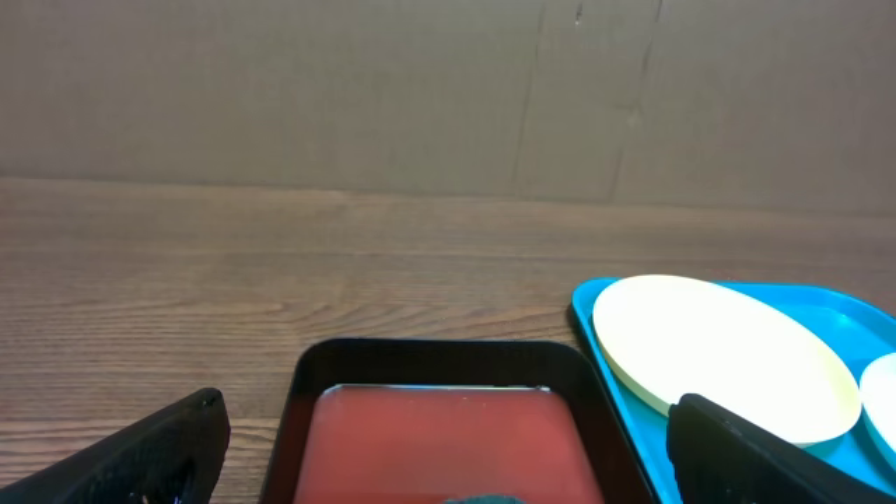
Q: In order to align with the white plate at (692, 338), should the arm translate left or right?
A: right
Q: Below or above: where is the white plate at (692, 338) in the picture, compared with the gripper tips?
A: above
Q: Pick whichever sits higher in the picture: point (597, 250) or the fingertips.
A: point (597, 250)
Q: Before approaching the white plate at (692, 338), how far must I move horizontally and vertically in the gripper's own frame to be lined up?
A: right: 0.204 m, down: 0.159 m
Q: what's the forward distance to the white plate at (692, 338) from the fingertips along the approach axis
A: approx. 0.241 m
